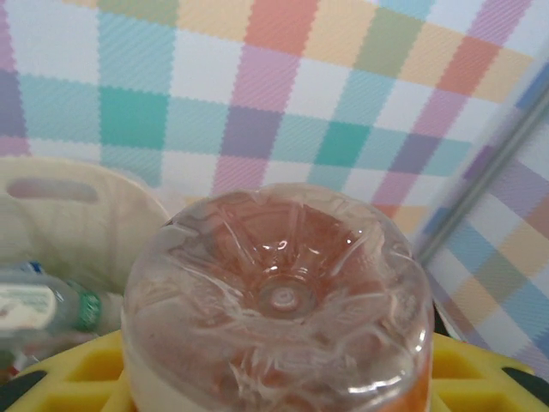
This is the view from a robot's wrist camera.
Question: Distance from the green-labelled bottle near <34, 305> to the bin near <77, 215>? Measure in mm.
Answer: 155mm

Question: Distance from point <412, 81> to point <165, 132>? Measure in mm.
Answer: 410mm

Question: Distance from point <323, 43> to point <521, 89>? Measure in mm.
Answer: 444mm

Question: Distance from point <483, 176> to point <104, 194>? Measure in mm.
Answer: 769mm

